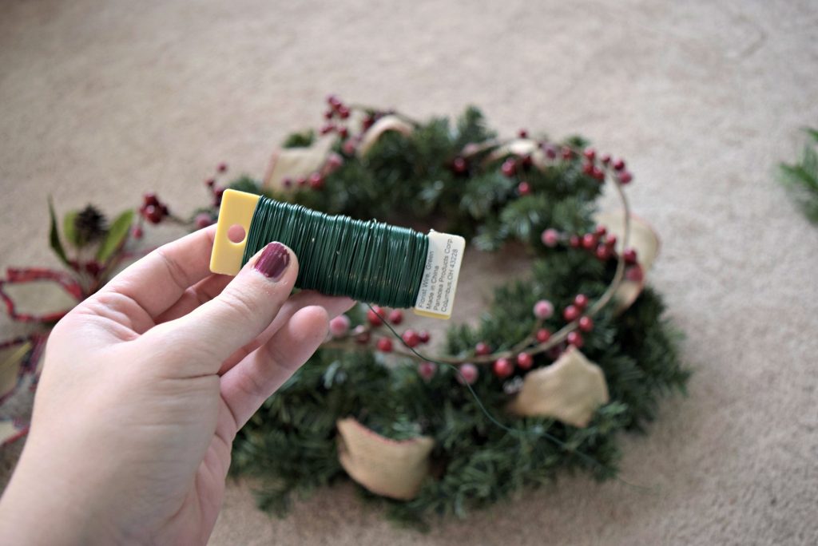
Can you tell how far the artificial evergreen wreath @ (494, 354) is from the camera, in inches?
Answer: 37.6 inches.
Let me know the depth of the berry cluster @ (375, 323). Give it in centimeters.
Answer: 99.7 centimeters.
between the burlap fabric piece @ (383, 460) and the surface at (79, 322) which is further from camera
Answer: The burlap fabric piece @ (383, 460).
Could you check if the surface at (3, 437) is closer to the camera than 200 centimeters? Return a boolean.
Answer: True
